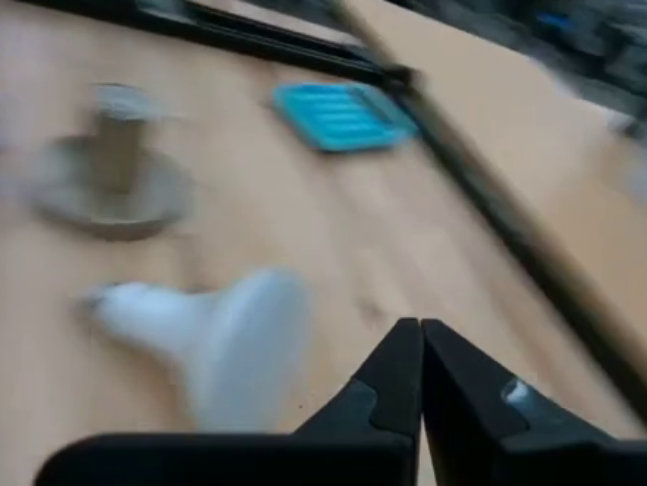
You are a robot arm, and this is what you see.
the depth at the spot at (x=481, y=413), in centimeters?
6.1

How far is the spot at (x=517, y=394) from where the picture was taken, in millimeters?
66

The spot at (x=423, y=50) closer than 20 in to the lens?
nope

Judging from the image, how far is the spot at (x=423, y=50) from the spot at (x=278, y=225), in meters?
0.725

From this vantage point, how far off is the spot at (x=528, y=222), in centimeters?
59.3

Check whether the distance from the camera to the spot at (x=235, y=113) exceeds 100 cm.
nope

